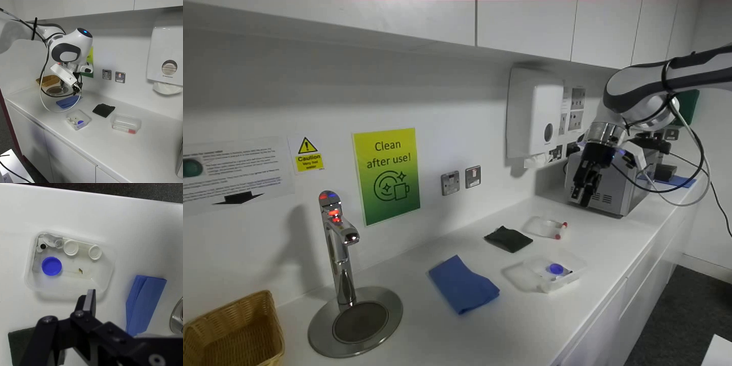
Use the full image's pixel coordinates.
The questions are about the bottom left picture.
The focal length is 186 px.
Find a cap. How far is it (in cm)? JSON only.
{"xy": [52, 266], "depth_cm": 38.3}
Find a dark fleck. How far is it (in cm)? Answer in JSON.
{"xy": [80, 271], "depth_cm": 42.4}
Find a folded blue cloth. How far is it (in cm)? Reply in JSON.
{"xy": [144, 305], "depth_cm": 54.3}
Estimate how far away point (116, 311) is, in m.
0.519
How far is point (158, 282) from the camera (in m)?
0.539
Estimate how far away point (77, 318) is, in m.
0.112
